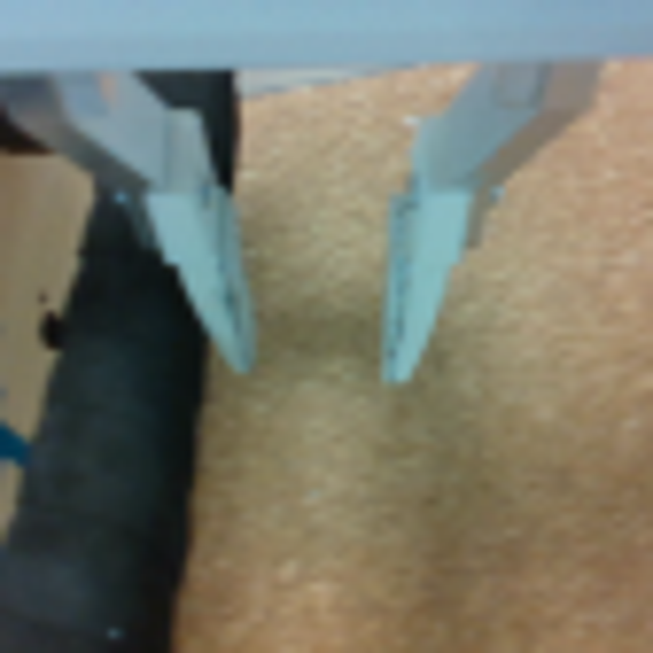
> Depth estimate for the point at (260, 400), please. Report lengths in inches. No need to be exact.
13 inches
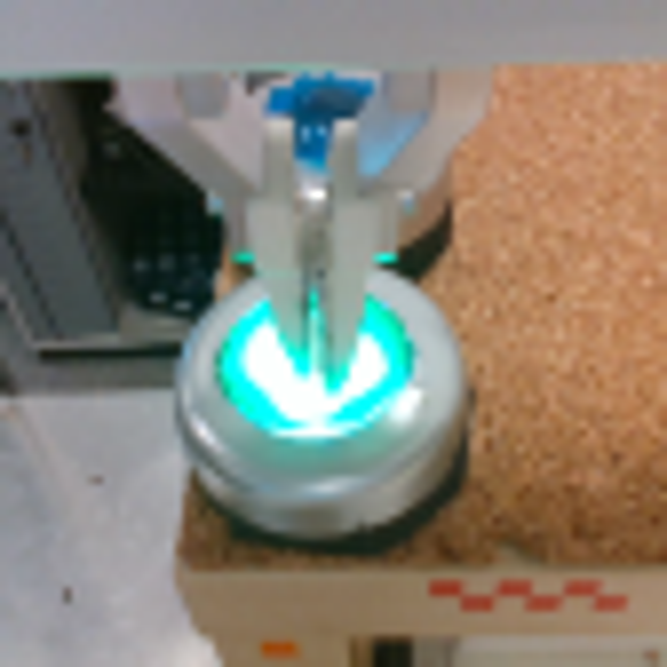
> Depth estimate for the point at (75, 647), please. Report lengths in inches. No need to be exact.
16 inches
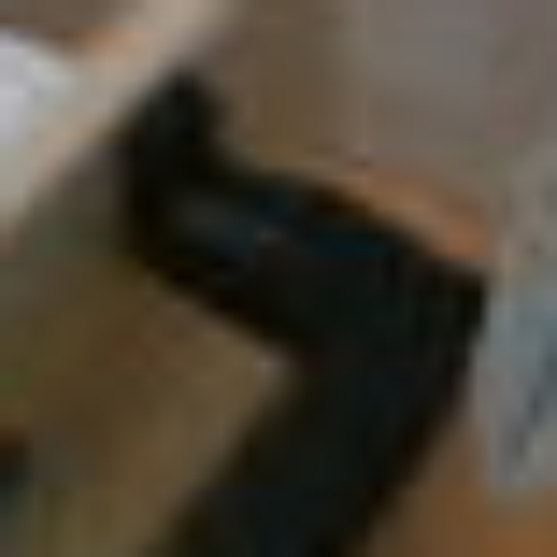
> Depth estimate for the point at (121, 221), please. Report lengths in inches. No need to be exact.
12 inches
